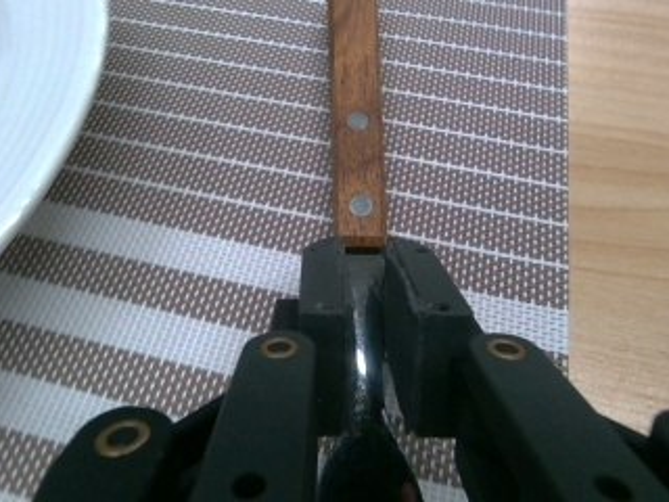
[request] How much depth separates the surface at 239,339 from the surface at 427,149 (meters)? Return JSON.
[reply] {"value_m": 0.026}
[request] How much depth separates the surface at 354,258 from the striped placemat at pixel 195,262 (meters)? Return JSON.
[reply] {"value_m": 0.021}
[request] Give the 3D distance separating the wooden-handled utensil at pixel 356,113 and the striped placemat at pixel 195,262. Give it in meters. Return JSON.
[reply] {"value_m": 0.056}
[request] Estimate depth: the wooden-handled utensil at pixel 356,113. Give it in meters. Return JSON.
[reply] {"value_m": 0.112}
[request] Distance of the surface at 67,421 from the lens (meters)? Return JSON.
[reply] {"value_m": 0.100}
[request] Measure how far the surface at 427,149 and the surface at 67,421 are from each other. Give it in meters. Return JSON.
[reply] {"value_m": 0.116}
